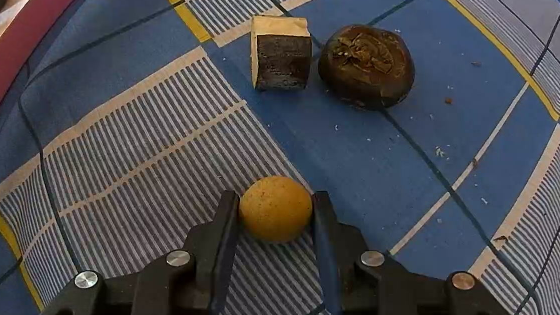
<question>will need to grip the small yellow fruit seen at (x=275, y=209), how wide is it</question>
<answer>Somewhere near 2.6 cm.</answer>
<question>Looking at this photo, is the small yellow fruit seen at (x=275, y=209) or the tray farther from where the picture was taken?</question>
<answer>Farther: the tray</answer>
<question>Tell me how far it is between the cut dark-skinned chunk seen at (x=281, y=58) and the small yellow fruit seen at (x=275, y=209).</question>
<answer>Close to 5.8 cm.</answer>
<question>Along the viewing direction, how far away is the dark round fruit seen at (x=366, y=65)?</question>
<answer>The camera is 12.8 cm from the dark round fruit seen at (x=366, y=65).</answer>
